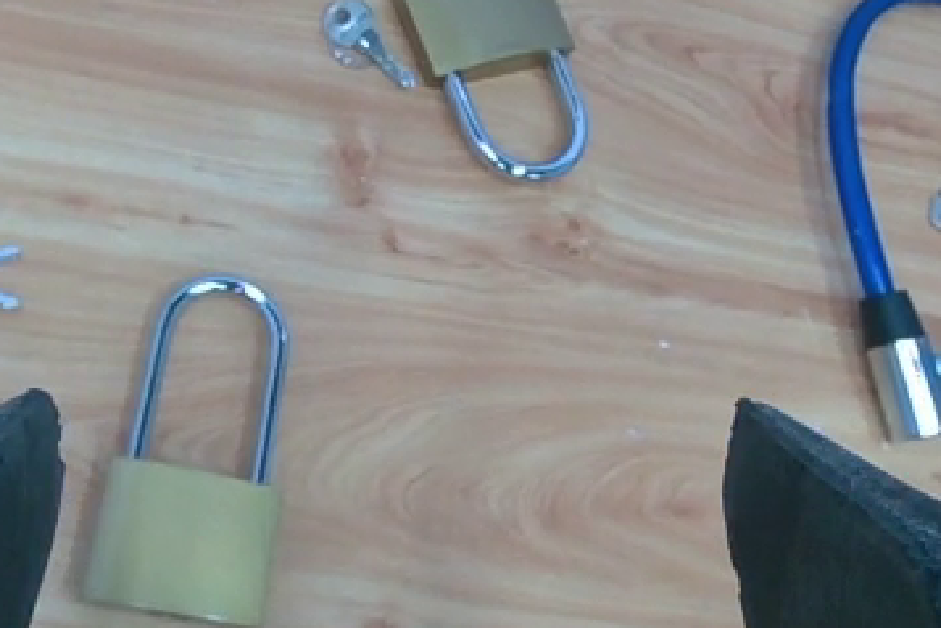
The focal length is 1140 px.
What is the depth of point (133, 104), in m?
0.412
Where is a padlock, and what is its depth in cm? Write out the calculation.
Location: (183, 521)
Edges: (171, 612), (224, 276)
Apparent size = √((224 - 171)² + (612 - 276)²) = 340 px
True size ≈ 11.5 cm
Distance from the camera = focal length × true size / apparent size = 1140 × 11.5 / 340 = 38.6 cm
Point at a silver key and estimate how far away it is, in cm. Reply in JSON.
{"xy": [346, 19], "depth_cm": 44.9}
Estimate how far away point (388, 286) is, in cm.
42.1
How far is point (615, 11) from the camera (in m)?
0.497
